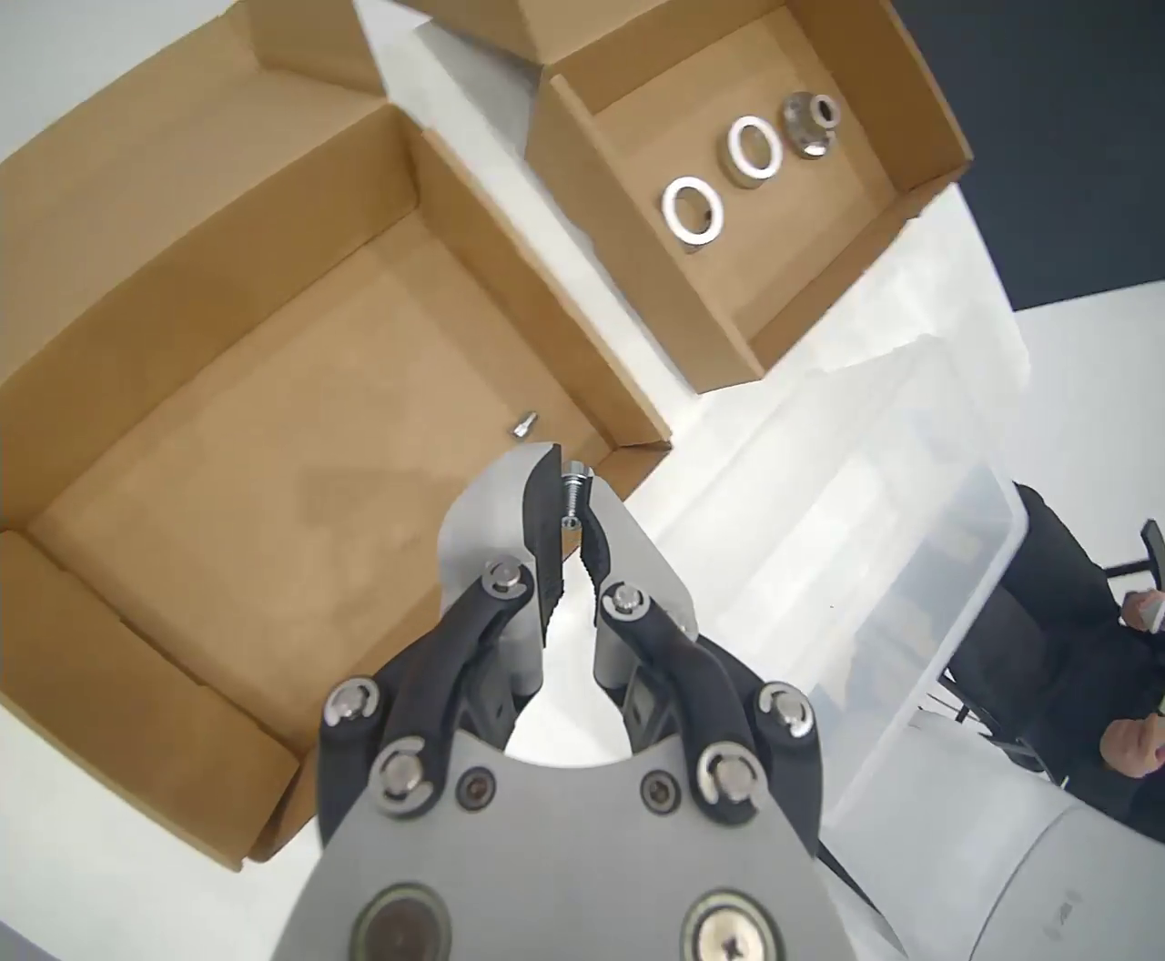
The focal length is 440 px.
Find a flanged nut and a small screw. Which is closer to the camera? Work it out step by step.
Flanged nut: pixel (810, 121), depth: about 33.6 cm
Small screw: pixel (573, 481), depth: about 13.3 cm
Comparison: 13.3 < 33.6
Closer: small screw
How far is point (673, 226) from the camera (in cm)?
30.7
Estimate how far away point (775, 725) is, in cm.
7.2
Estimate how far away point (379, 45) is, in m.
0.257
